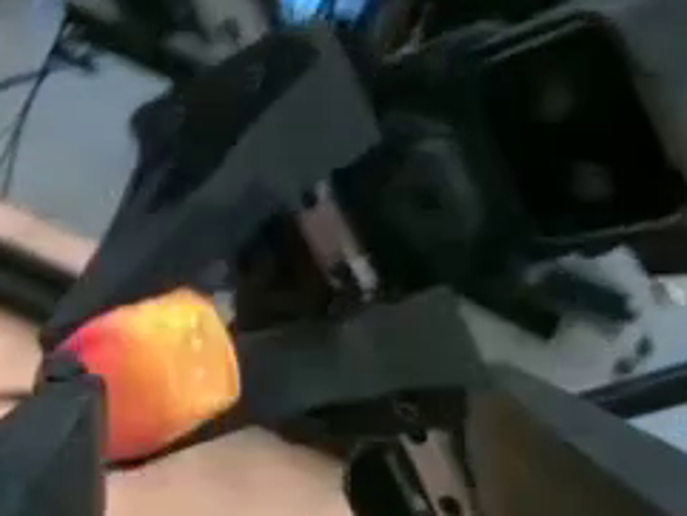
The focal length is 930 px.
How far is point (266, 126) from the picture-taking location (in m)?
0.177

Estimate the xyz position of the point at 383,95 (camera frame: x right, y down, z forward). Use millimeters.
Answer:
(8, -36, 209)

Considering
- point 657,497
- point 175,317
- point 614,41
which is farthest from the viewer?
point 614,41

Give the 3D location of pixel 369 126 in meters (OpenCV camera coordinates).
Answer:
(0.004, -0.026, 0.183)

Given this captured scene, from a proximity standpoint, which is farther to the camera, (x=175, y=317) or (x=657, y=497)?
(x=175, y=317)

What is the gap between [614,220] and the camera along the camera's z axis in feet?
0.655

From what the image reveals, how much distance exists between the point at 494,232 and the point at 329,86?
0.053 meters

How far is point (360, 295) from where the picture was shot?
0.212m

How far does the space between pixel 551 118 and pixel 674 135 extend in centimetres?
2.7

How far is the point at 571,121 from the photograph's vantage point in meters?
0.198

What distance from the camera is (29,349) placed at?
62.5 centimetres

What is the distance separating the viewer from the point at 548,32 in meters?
0.193

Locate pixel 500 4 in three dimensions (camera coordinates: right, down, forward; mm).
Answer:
(40, -67, 252)

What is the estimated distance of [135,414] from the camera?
132mm

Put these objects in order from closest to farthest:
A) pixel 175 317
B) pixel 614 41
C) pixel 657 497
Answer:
1. pixel 657 497
2. pixel 175 317
3. pixel 614 41

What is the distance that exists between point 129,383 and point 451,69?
11.2cm

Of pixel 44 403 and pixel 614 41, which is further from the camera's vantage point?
pixel 614 41

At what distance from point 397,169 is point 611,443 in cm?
12.6

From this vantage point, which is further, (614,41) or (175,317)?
(614,41)

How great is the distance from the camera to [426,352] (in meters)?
0.188

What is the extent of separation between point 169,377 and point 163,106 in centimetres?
8.4

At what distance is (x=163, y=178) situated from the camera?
19.4 centimetres

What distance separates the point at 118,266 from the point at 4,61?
14.798 feet
